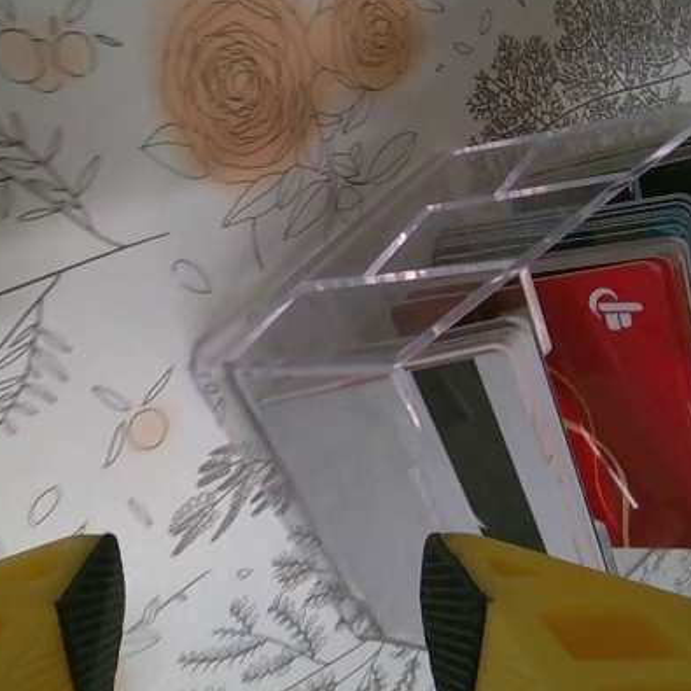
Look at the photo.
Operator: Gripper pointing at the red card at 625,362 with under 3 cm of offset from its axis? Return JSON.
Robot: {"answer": false}
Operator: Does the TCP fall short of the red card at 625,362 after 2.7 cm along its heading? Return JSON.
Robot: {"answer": true}
